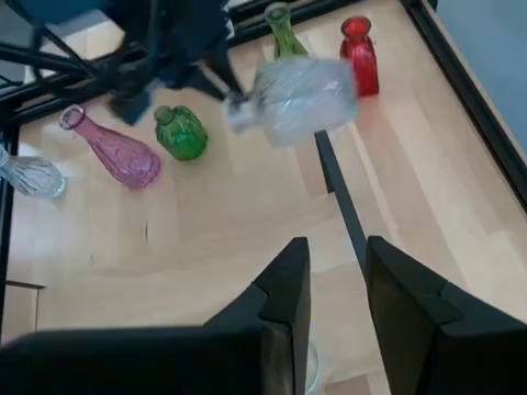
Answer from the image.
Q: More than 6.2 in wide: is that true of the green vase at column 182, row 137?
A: no
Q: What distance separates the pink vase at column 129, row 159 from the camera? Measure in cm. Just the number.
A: 50.4
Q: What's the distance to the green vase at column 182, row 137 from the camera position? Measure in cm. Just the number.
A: 51.2
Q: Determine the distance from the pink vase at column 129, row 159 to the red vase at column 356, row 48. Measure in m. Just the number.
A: 0.349
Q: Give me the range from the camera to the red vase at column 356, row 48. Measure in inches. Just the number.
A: 18.4
